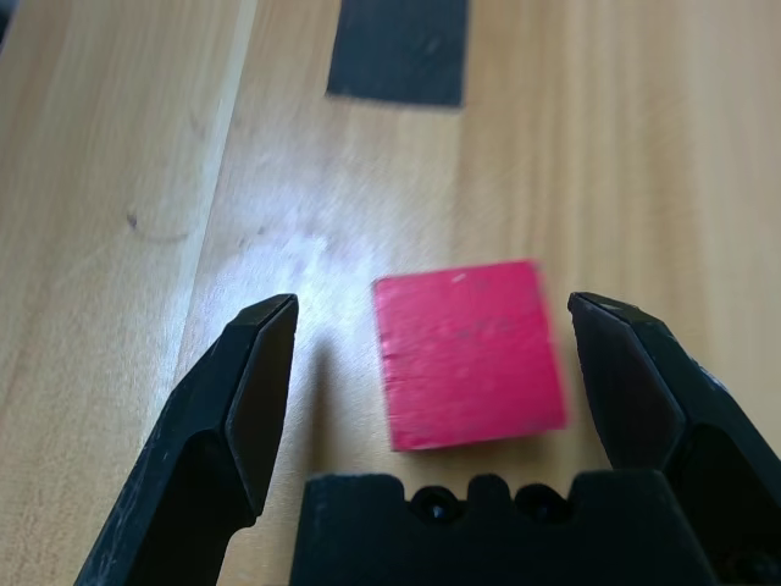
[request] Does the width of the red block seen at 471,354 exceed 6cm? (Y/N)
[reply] N
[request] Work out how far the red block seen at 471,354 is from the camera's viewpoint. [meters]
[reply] About 0.104m.
